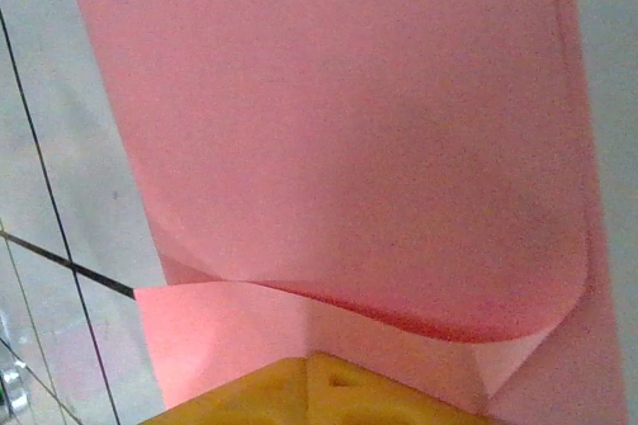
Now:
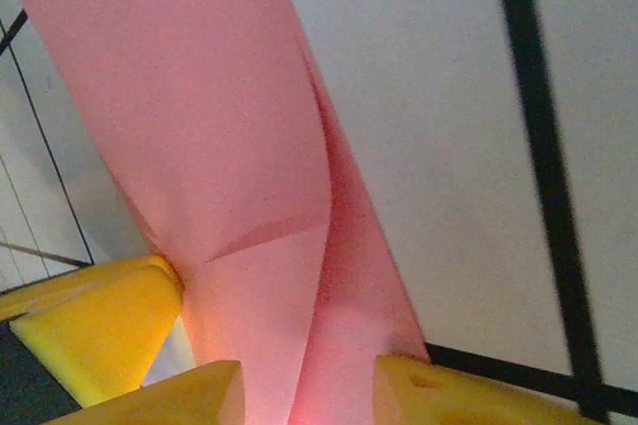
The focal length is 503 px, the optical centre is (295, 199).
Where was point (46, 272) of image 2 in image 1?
[9, 256]
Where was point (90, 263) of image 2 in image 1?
[66, 258]
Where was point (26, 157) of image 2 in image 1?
out of view
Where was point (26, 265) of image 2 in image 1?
out of view
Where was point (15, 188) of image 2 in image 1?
out of view
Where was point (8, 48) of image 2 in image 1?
out of view
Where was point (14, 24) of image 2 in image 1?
out of view
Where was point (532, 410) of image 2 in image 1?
on the gripper
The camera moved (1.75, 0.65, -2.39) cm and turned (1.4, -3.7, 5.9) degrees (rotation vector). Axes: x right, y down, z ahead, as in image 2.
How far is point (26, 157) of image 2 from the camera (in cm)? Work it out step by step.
Match in image 1: out of view, so can't triangulate
Depth ≈ 24.1 cm
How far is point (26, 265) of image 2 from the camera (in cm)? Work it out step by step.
Match in image 1: out of view, so can't triangulate
Depth ≈ 34.9 cm
